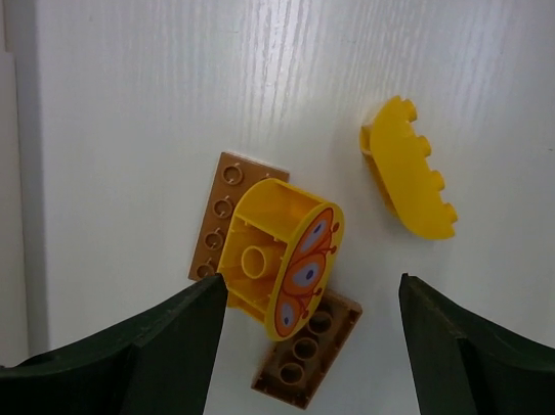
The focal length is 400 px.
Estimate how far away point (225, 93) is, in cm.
18.0
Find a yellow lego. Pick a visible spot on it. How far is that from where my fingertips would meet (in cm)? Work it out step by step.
Where the fingertips would meet: at (311, 285), depth ~ 14.9 cm
Yellow lego: at (394, 153), depth ~ 16.2 cm
Ahead = object depth - fingertip depth = 16.2 - 14.9 = 1.3 cm
Right of the fingertips ~ 3.3 cm
Down from the fingertips ~ -5.2 cm
Distance = sqrt(ahead**2 + right**2 + down**2) = sqrt(1.3**2 + 3.3**2 + (-5.2)**2) = 6.3 cm
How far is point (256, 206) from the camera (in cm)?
16.5
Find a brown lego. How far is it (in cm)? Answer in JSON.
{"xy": [297, 363], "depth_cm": 20.4}
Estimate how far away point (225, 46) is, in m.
0.17
